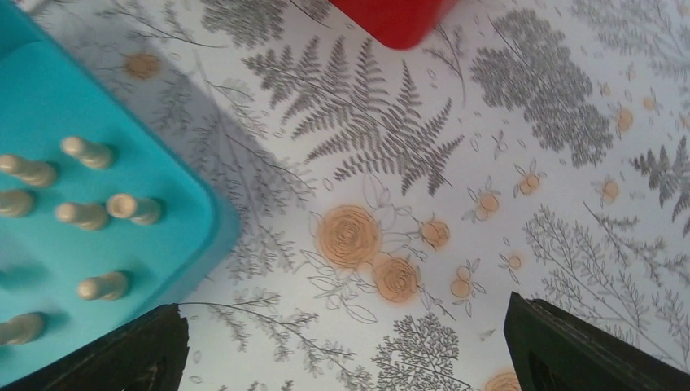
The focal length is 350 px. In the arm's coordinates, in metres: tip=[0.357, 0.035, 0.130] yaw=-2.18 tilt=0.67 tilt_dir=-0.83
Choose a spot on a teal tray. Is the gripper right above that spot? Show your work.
Teal tray: pixel (58, 105)
Spot straight below the gripper: (323, 294)
Error right in the picture ~ -0.165 m
Error up in the picture ~ 0.114 m
Picture right, in the arm's axes = (cos(yaw), sin(yaw)) = (cos(-2.18), sin(-2.18)) = (-0.572, -0.820)
Picture up, in the arm's axes = (-sin(yaw), cos(yaw)) = (0.820, -0.572)
Move = error right * picture right + error up * picture up = -0.165 * (-0.572, -0.820) + 0.114 * (0.820, -0.572) = (0.188, 0.070) m
Target = tip + move = (0.357, 0.035) + (0.188, 0.070) = (0.545, 0.105) m
Distance to move = sqrt(0.188**2 + 0.070**2) = 0.201 m
Lined up (within 0.02 m)? 0.201 >= 0.02, so no
